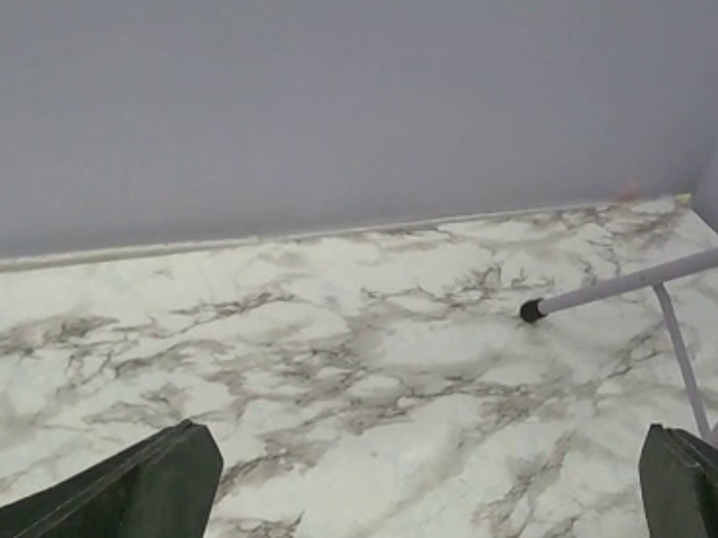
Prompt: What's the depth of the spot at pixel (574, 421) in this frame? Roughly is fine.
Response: About 60 cm.

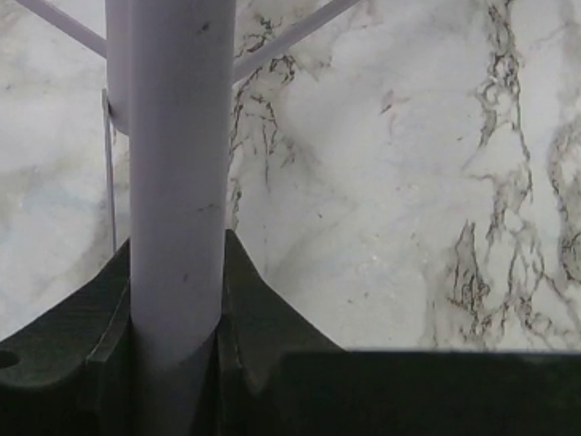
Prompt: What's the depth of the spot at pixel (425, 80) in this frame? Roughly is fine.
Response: About 31 cm.

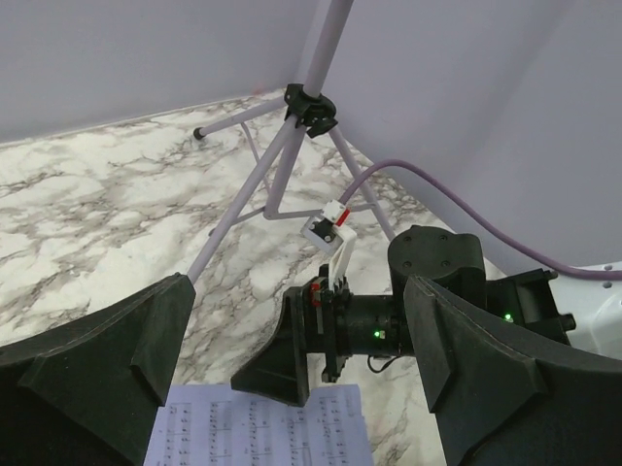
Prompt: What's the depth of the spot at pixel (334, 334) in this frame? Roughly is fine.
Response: About 33 cm.

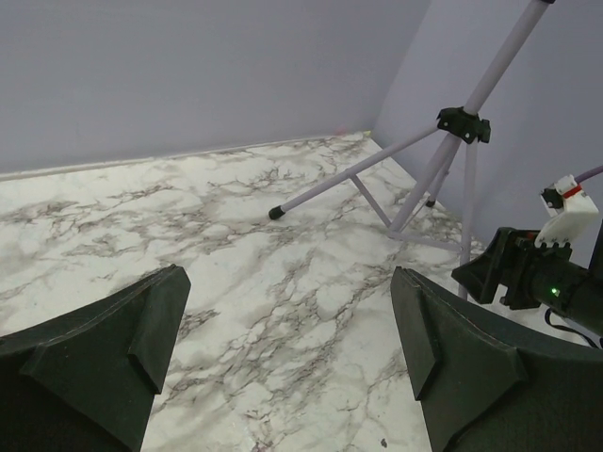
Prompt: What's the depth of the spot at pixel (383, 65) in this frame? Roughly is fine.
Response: About 82 cm.

